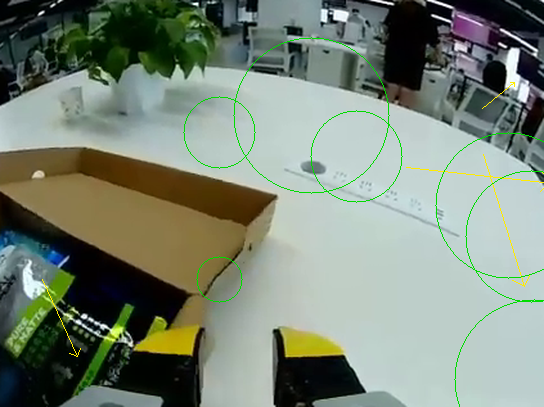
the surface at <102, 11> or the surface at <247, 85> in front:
the surface at <102, 11>
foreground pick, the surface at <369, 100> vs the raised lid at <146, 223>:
the raised lid at <146, 223>
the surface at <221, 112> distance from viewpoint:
59.9 centimetres
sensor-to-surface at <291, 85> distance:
85.3 centimetres
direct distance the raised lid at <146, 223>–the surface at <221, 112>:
44.0 centimetres
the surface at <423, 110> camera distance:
239.8 centimetres
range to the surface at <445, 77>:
226.0 centimetres
